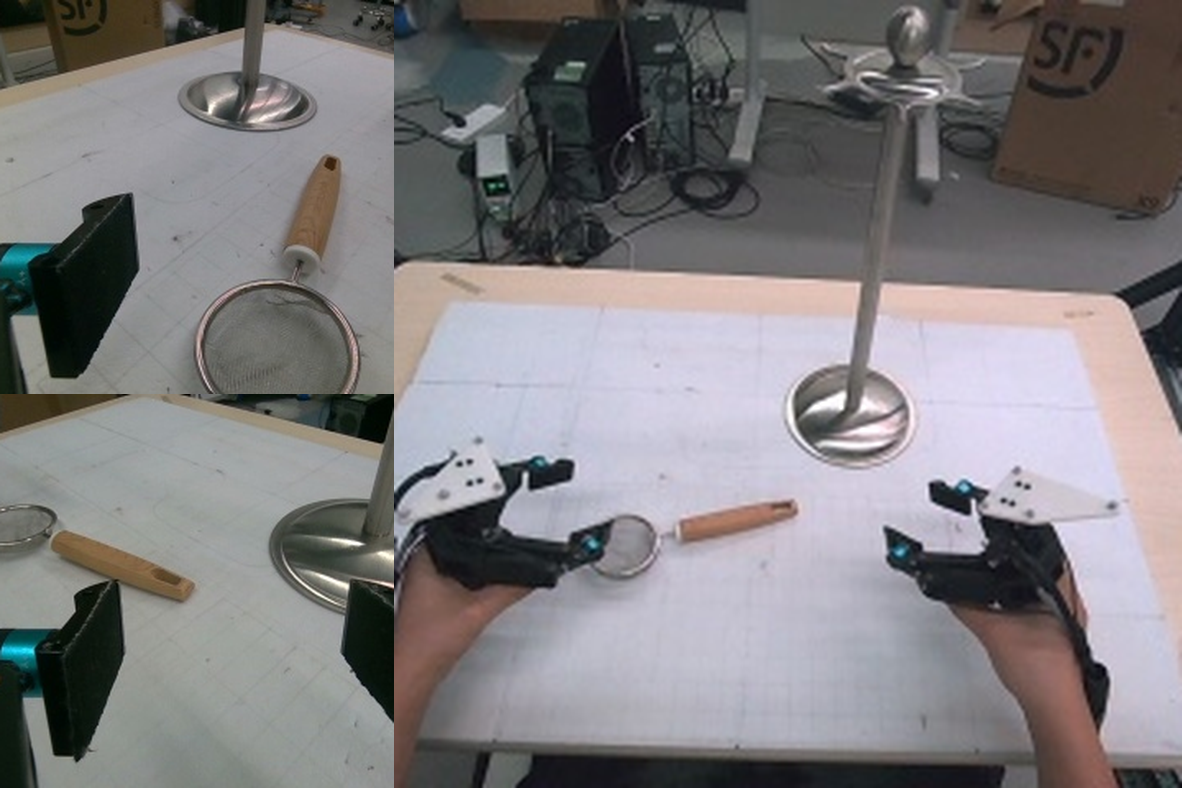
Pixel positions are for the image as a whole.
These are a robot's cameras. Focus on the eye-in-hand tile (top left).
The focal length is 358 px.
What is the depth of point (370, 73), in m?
0.490
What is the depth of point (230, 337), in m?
0.170
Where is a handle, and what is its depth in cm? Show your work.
Location: (314, 210)
Opposite edges: (299, 208), (332, 218)
Apparent size = sqrt((332 - 299)^2 + (218 - 208)^2) = 34 px
True size: about 2.1 cm
Depth = focal length * true size / apparent size = 358 * 2.1 / 34 = 22.1 cm
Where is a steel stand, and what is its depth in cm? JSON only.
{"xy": [248, 100], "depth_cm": 36.9}
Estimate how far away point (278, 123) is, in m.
0.342
